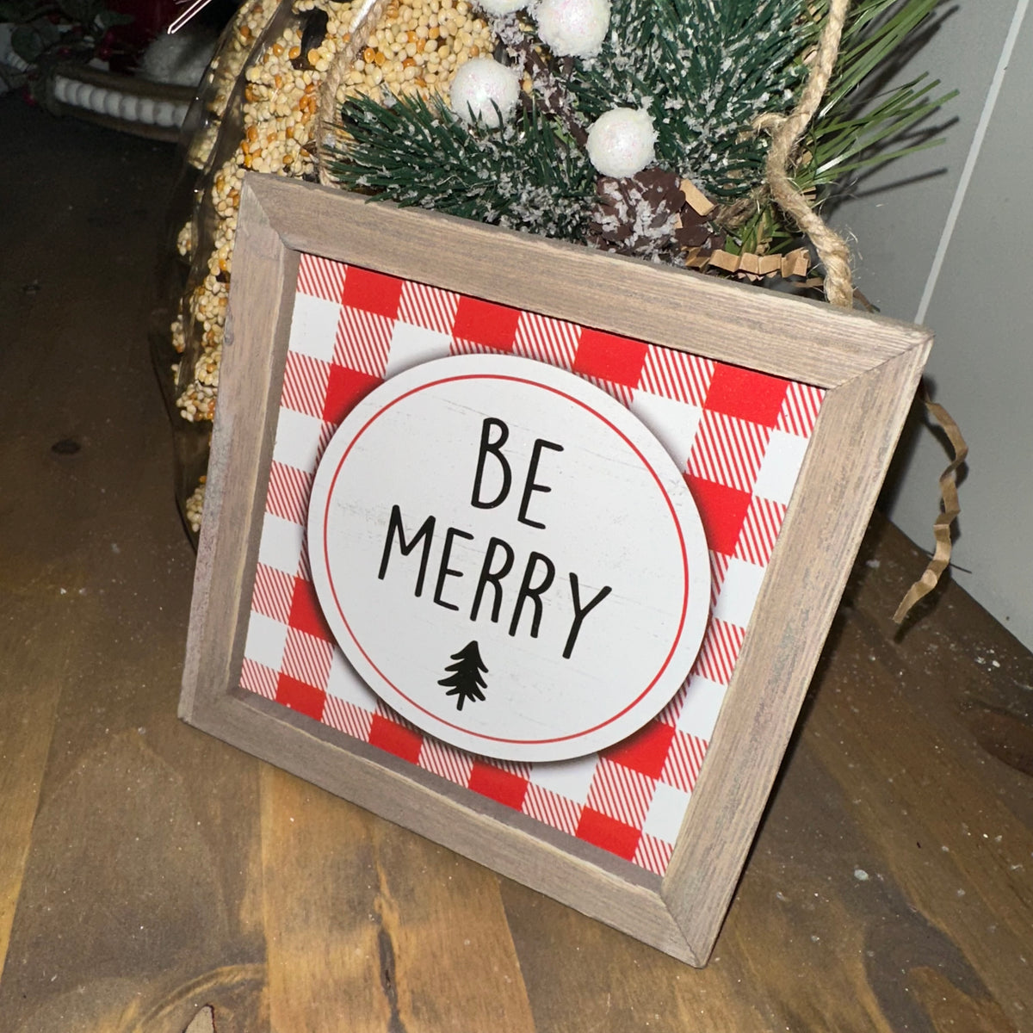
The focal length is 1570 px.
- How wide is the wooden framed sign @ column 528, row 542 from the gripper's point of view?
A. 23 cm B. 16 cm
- B
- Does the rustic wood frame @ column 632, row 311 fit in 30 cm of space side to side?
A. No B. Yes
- B
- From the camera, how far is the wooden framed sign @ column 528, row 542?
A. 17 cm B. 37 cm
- B
